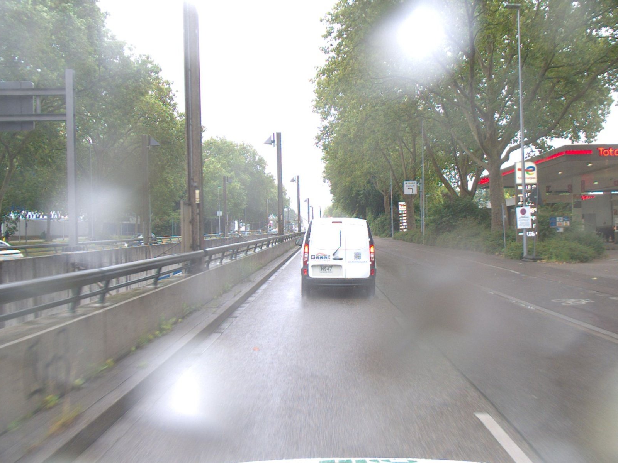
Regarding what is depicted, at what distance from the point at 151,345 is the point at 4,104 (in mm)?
22153

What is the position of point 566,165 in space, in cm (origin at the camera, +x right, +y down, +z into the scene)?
(1694, -413, 4029)

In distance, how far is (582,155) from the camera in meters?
35.7

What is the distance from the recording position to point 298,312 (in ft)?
38.8

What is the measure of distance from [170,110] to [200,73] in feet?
176

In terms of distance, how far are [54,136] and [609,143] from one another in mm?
42689

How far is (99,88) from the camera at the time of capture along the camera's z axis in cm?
4272

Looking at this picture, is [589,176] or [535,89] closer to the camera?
[535,89]

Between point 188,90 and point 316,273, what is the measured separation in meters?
4.53

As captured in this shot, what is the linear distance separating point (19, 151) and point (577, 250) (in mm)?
40076

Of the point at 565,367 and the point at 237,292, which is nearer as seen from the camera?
the point at 565,367

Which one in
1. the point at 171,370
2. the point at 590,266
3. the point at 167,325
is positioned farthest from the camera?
the point at 590,266

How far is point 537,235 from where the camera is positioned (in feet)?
96.1

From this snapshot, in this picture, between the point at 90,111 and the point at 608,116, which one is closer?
the point at 608,116

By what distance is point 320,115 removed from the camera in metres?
68.9

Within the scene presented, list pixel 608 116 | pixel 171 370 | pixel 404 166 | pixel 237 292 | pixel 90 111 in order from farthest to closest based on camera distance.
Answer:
1. pixel 404 166
2. pixel 90 111
3. pixel 608 116
4. pixel 237 292
5. pixel 171 370

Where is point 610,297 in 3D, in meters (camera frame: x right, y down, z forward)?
(6.63, 1.38, 13.45)

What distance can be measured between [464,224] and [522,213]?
16010mm

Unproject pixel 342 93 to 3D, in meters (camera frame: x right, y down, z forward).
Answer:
(1.81, -7.04, 33.37)

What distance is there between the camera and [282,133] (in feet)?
120

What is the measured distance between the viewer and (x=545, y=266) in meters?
22.1

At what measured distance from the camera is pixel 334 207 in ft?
44.9

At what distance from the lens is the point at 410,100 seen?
47.3 metres
